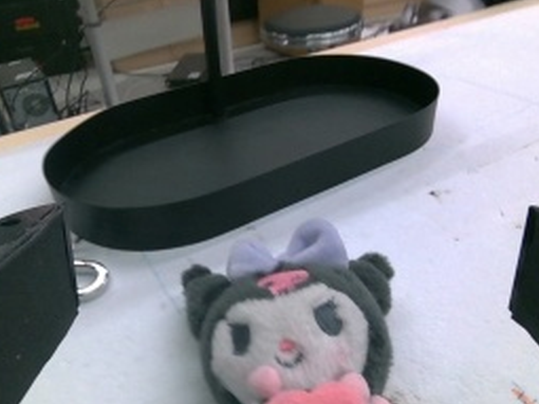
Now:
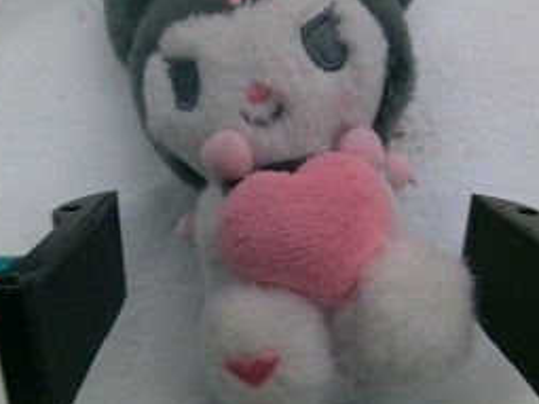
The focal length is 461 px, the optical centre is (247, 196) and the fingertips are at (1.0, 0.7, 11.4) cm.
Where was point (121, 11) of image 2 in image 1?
[199, 300]
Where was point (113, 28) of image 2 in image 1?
[190, 311]
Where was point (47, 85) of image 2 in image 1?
[130, 350]
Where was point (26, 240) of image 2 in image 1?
out of view
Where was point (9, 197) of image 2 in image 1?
out of view
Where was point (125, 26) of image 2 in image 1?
[200, 309]
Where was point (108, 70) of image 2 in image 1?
[177, 343]
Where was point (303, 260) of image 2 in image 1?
out of view
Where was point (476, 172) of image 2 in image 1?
out of view
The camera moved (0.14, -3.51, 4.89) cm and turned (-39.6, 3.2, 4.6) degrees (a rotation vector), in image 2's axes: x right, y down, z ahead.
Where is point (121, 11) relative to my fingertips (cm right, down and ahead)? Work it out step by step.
Same point in image 1: (199, 300)
Lens distortion: small
With the camera's turn undone = (199, 300) rotated by (39.6, -3.2, -4.6) degrees = (161, -33)
Parallax in y = -33 - 11 = -44 px
Pixels from centre = -33 - 196 = -229 px
Depth = (focal length * move down - pixels from centre * move ahead) / parallax = (461 * (-3.51) - (-229) * 4.89) / (-44) = (-1618.11 - (-1119.81)) / (-44) = -498.3 / (-44) = 11.3 cm
Right of the camera = (x - centre x) * depth / focal length = (121 - 247) * 11.3 / 461 = -3.1 cm
Down from the camera = (y - centre y) * depth / focal length = (11 - 196) * 11.3 / 461 = -4.5 cm
Offset = (right, down, depth) - fingertips = (-3.1, -4.5, 11.3) - (1.0, 0.7, 11.4) = (-4.1, -5.2, -0.1) cm
Is that point where the fingertips would close? no
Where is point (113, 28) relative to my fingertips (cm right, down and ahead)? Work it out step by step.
Same point in image 1: (190, 311)
Lens distortion: small
With the camera's turn undone = (190, 311) rotated by (39.6, -3.2, -4.6) degrees = (154, -19)
Parallax in y = -19 - 28 = -47 px
Pixels from centre = -19 - 196 = -215 px
Depth = (focal length * move down - pixels from centre * move ahead) / parallax = (461 * (-3.51) - (-215) * 4.89) / (-47) = (-1618.11 - (-1051.35)) / (-47) = -566.76 / (-47) = 12.1 cm
Right of the camera = (x - centre x) * depth / focal length = (113 - 247) * 12.1 / 461 = -3.5 cm
Down from the camera = (y - centre y) * depth / focal length = (28 - 196) * 12.1 / 461 = -4.4 cm
Offset = (right, down, depth) - fingertips = (-3.5, -4.4, 12.1) - (1.0, 0.7, 11.4) = (-4.5, -5.1, 0.7) cm
Is that point where the fingertips would close? no
